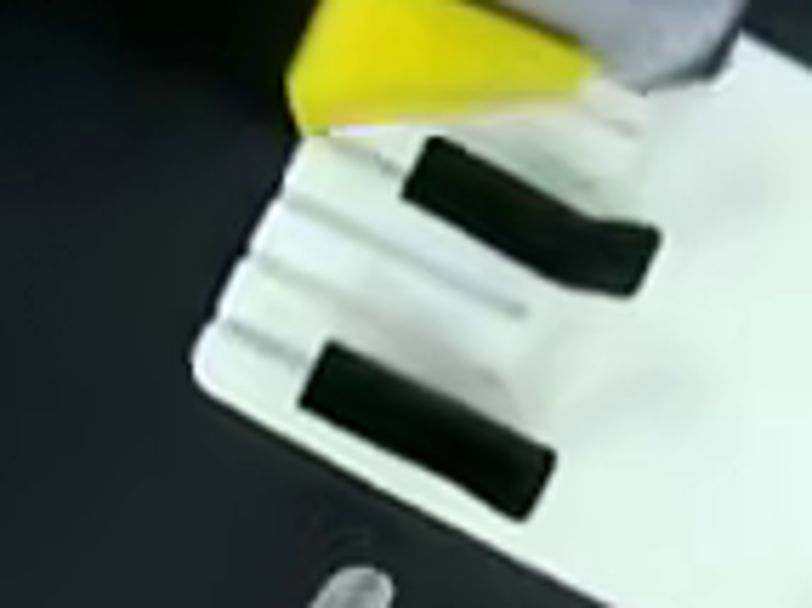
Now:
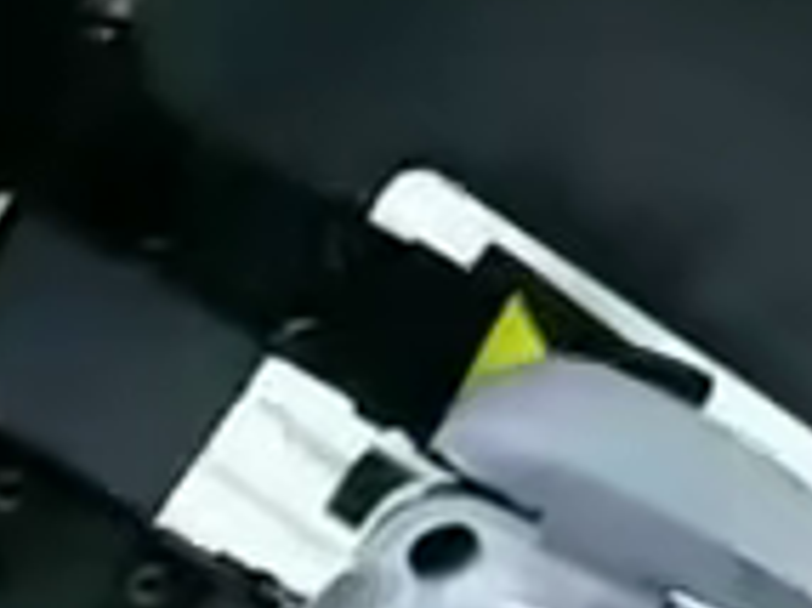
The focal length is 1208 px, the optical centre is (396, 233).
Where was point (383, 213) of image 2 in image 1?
out of view
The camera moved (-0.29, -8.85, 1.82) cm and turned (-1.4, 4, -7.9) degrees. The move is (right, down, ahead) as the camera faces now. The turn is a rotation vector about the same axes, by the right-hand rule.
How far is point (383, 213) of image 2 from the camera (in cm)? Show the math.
Match in image 1: out of view, so can't triangulate
Depth ~ 32.9 cm
